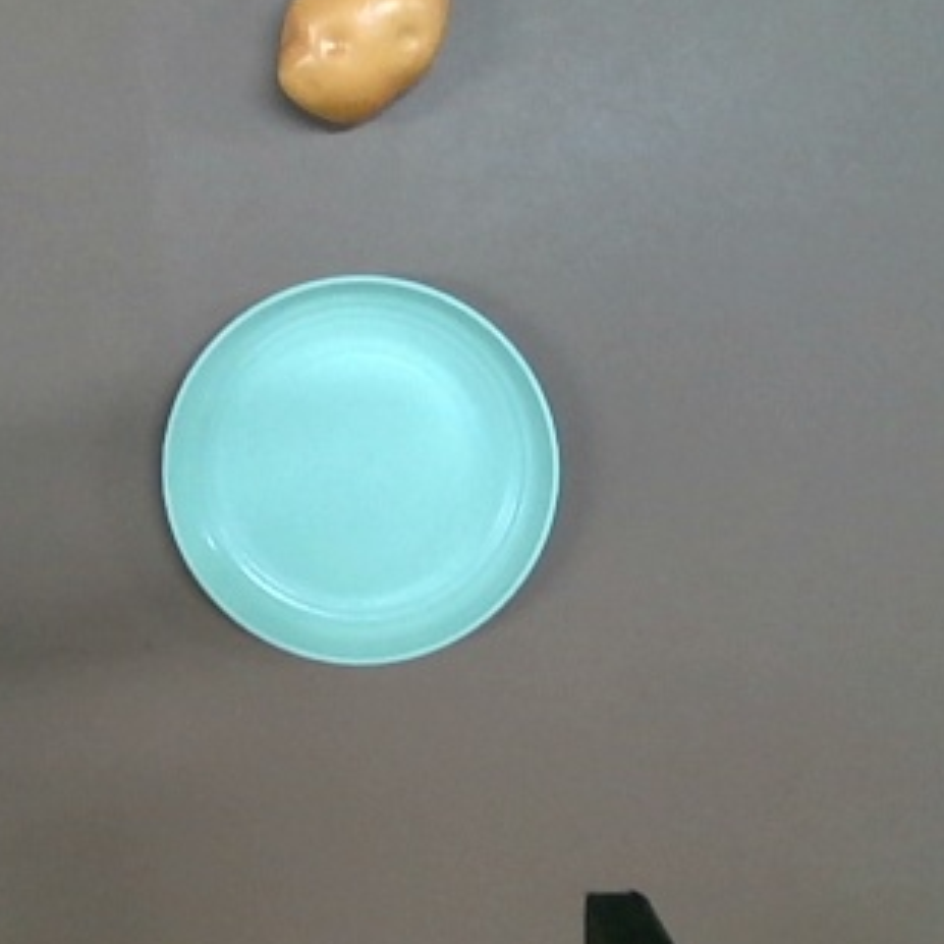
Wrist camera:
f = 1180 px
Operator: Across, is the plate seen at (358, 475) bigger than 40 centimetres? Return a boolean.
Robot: False
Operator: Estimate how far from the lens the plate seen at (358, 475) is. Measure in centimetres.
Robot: 60.6
